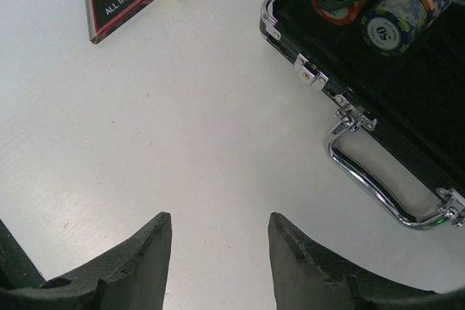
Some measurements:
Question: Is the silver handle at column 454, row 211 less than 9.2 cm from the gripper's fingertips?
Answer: no

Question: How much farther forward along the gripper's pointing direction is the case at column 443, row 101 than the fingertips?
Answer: Around 12.4 cm to go.

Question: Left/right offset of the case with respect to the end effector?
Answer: 17.1 cm right to line up with the case.

